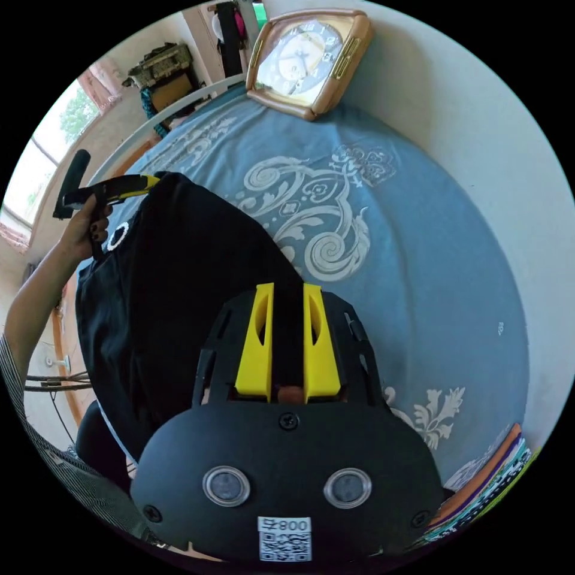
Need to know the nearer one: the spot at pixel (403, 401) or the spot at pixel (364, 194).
the spot at pixel (403, 401)
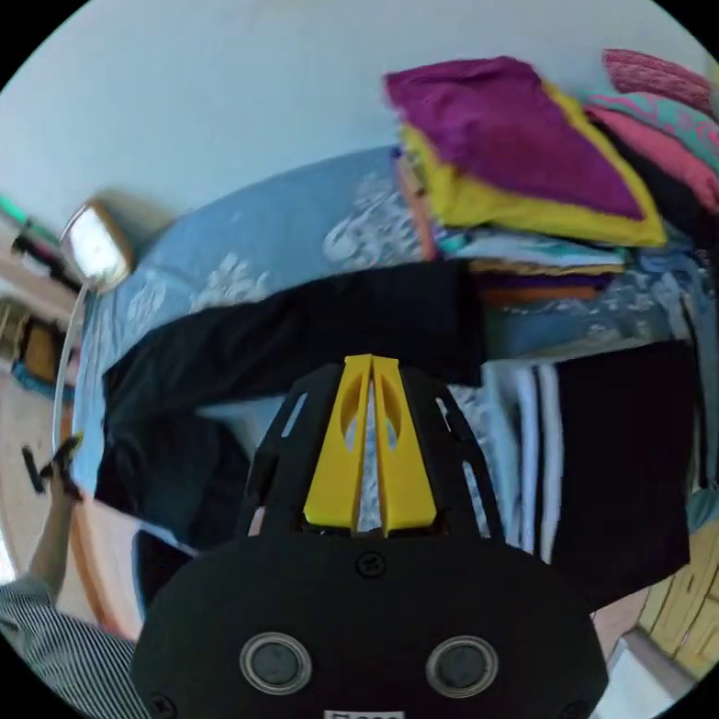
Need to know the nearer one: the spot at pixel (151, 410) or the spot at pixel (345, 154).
the spot at pixel (151, 410)
